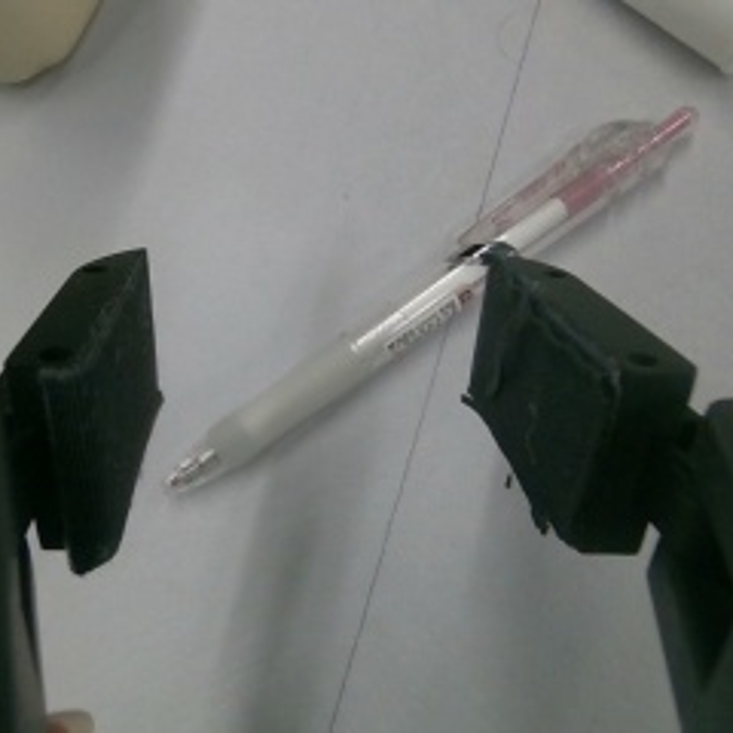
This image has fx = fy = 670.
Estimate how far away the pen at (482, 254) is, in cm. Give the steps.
Actual span ≈ 15.5 cm
Edges: (166, 484), (685, 107)
Span in the image = √((685 - 166)² + (484 - 107)²) = 641 px
Depth = focal length · actual span / span in the image = 670 · 15.5 / 641 = 16.2 cm
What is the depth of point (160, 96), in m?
0.185
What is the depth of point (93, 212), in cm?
18.1
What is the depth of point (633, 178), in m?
0.157
